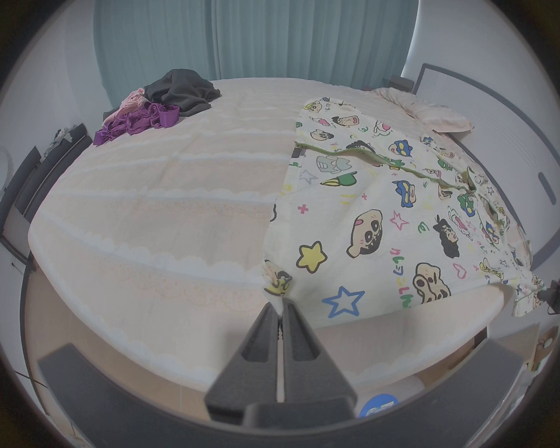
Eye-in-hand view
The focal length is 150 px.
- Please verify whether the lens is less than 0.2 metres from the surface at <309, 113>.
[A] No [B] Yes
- A
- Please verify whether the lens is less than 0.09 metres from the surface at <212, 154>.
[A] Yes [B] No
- B
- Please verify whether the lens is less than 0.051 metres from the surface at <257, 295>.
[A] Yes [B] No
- B
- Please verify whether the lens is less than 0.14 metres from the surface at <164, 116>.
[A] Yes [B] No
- B
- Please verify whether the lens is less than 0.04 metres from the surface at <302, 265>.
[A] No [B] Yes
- A
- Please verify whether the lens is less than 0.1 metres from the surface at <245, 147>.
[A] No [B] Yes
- A
